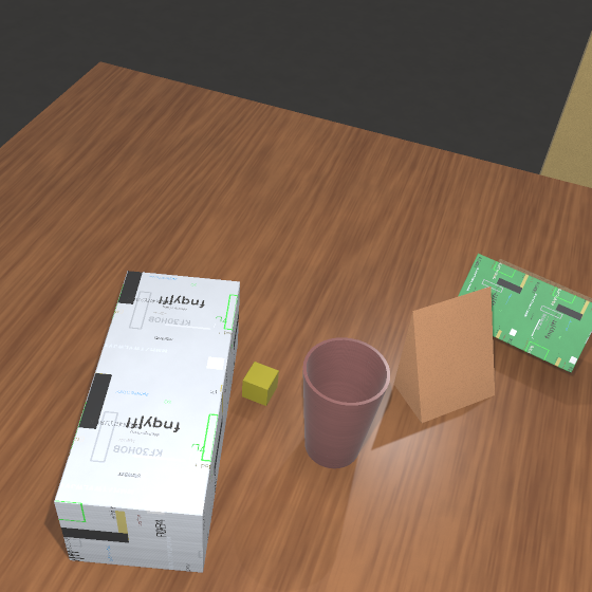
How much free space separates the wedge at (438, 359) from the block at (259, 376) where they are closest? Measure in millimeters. 123
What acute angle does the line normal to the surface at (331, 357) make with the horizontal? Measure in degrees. 6
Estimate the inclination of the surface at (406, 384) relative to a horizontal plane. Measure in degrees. 90
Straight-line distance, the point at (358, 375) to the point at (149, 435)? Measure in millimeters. 202
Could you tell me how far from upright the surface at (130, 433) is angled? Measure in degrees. 90
